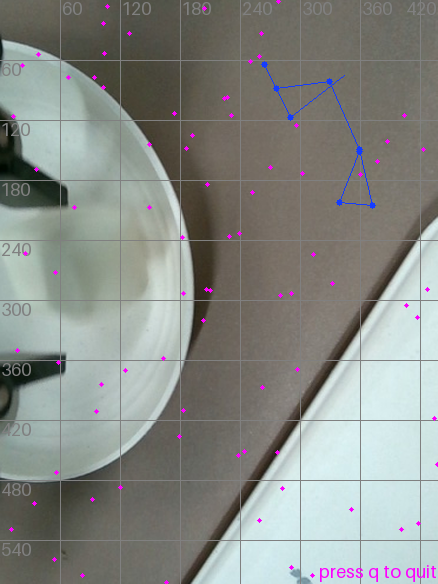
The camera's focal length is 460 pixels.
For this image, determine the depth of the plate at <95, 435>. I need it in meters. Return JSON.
{"estimate_m": 0.209}
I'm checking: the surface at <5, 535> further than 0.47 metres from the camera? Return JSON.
{"estimate": false}
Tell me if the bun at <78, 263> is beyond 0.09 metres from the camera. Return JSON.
{"estimate": true}
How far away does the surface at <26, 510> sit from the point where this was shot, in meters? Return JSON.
{"estimate_m": 0.248}
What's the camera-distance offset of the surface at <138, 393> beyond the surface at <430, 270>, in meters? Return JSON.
{"estimate_m": 0.032}
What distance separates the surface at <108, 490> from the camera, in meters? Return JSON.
{"estimate_m": 0.230}
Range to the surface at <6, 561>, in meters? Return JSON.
{"estimate_m": 0.259}
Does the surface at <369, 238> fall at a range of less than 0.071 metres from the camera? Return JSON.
{"estimate": false}
